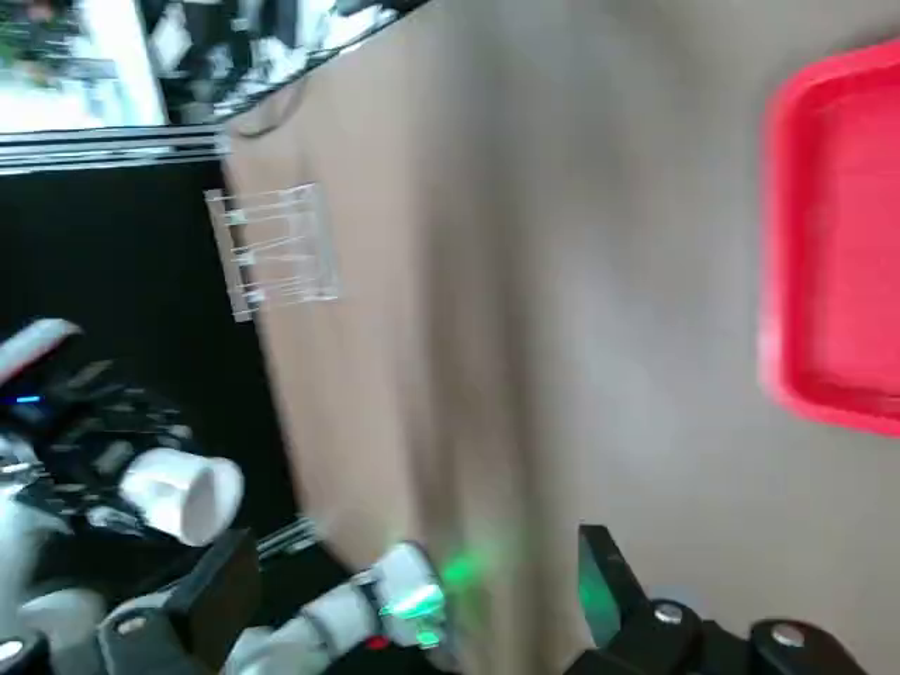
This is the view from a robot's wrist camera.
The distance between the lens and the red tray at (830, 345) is 430 mm.
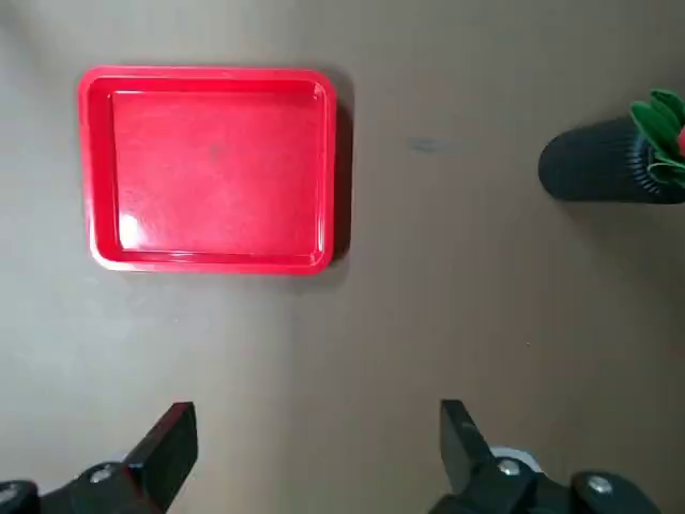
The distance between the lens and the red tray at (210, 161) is 565 mm.
